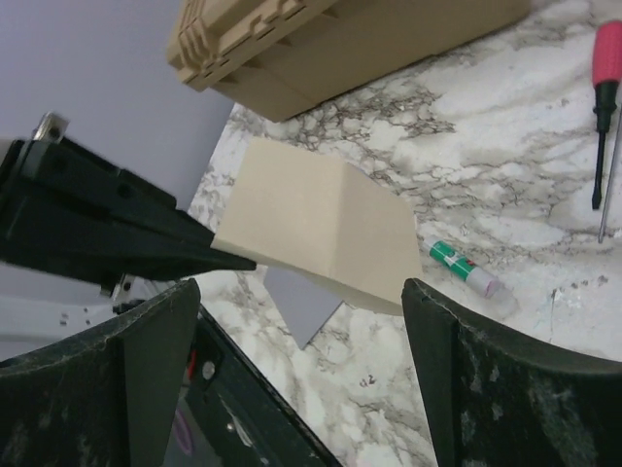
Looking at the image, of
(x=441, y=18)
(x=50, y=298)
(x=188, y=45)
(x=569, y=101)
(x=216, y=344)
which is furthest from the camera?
(x=50, y=298)

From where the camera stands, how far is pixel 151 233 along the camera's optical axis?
20.8cm

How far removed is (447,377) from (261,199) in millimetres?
154

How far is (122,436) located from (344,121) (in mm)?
523

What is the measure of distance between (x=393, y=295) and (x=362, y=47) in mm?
348

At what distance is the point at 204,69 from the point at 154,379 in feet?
1.606

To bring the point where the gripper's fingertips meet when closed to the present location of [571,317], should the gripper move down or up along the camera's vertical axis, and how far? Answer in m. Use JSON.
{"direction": "down", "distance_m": 0.045}

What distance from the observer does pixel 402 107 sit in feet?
1.590

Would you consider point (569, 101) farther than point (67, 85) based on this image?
No

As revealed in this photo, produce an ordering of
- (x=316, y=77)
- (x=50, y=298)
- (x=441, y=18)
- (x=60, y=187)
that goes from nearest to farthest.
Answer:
(x=60, y=187) < (x=441, y=18) < (x=316, y=77) < (x=50, y=298)

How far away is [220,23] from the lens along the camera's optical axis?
45.0cm

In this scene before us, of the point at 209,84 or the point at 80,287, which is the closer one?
the point at 209,84

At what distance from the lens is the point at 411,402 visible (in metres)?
0.368

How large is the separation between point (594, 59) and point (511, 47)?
94mm

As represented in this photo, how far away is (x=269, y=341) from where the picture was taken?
534mm

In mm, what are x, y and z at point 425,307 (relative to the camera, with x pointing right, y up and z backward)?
(34, -22, -115)

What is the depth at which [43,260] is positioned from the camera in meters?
0.194

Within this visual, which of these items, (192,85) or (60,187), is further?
(192,85)

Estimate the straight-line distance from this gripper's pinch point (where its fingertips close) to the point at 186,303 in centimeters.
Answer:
4.2

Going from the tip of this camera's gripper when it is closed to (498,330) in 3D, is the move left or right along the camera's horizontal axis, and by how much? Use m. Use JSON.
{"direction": "right", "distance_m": 0.050}

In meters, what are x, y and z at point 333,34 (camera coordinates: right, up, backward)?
(0.023, 0.236, -0.443)

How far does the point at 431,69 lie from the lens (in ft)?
1.543

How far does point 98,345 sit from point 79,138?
78.2 cm

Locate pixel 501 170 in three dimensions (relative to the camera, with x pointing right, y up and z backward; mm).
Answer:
(184, 64, -372)

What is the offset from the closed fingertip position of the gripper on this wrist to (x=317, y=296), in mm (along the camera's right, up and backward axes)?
(10, -58, -344)

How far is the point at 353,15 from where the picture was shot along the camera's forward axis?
0.410m

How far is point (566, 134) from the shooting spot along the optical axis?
339 millimetres
